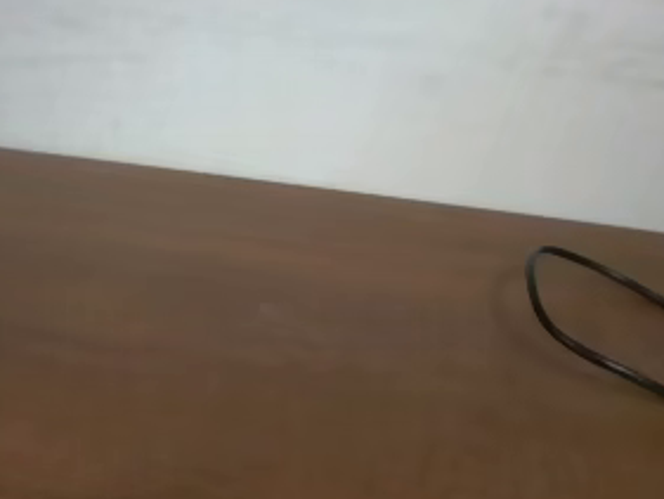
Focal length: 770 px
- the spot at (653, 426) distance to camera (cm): 39
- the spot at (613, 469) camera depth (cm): 36
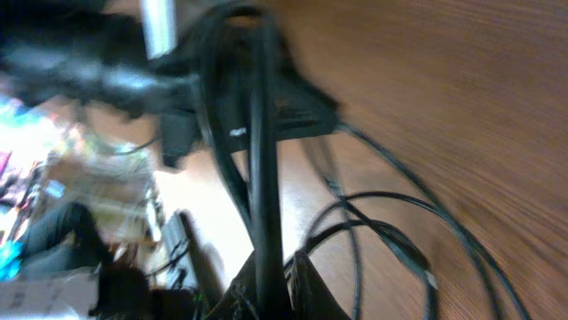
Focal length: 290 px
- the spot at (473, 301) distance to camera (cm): 23
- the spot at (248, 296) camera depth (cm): 6
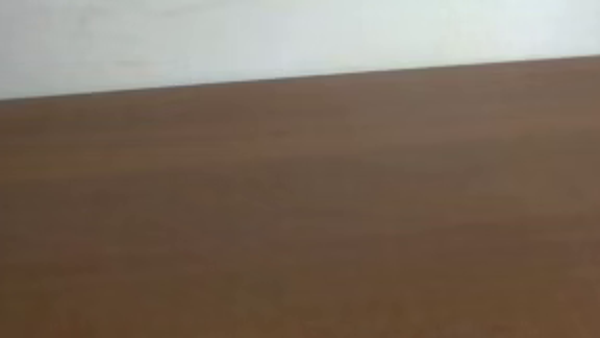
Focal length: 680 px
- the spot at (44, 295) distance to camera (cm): 37
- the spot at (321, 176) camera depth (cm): 48
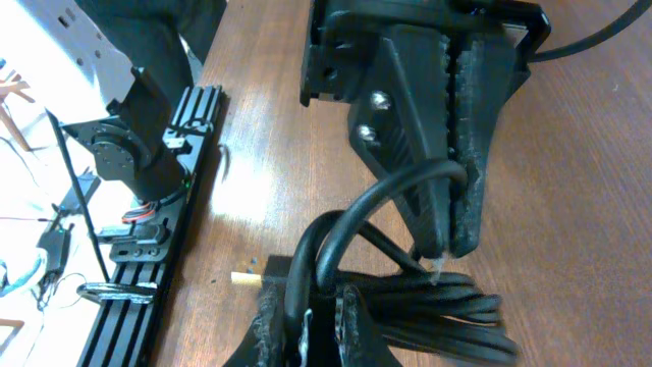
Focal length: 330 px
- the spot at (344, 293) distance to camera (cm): 8
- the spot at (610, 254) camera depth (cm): 33
